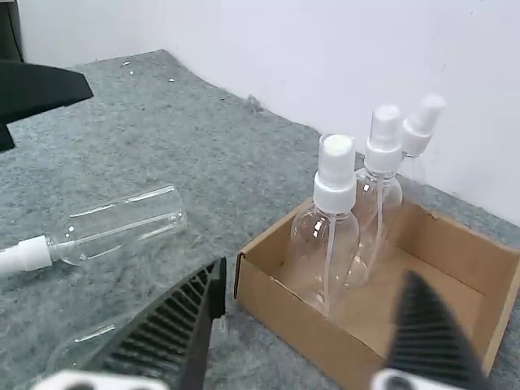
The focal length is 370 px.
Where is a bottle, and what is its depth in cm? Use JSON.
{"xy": [323, 243], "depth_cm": 22.4}
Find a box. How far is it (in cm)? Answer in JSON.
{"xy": [472, 270], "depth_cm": 31.0}
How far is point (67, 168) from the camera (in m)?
0.389
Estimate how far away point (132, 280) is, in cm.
28.2
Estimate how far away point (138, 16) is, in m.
0.695
